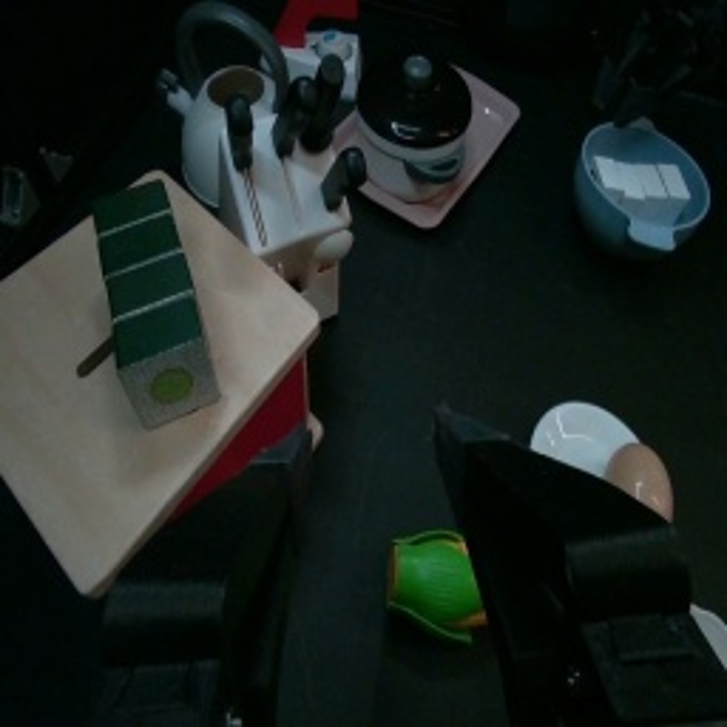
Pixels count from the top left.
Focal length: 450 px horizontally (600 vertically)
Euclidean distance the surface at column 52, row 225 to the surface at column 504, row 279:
47 centimetres.
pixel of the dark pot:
column 421, row 115
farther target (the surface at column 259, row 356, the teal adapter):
Teal adapter not found.
